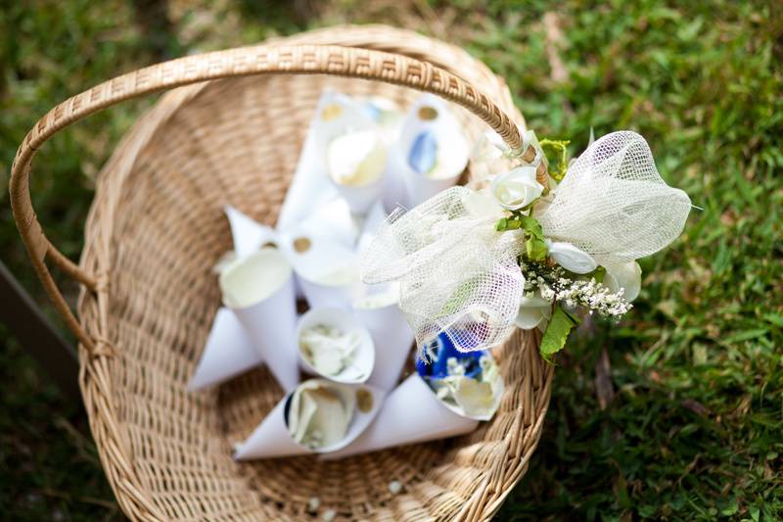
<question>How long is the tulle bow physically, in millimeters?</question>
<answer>238</answer>
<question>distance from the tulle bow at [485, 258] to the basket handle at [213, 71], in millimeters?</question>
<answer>233</answer>
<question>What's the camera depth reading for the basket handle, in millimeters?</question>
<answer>753</answer>
